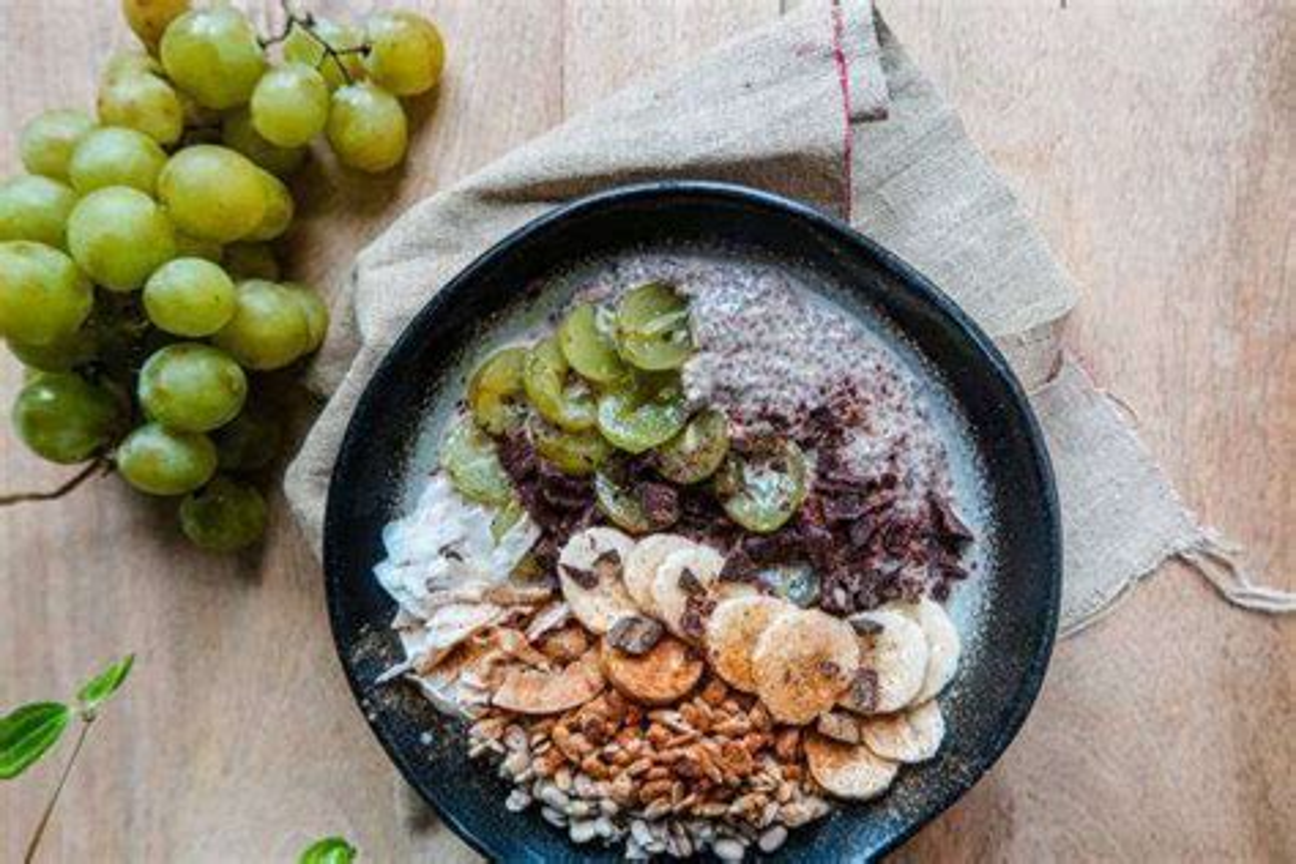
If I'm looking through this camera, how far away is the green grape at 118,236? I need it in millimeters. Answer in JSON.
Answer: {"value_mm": 571}
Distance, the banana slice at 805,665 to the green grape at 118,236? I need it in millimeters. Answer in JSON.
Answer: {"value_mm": 196}
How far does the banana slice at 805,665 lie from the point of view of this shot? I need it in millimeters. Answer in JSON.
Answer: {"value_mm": 591}
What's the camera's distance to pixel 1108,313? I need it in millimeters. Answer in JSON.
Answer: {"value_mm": 628}
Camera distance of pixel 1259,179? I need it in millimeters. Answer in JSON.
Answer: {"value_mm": 629}
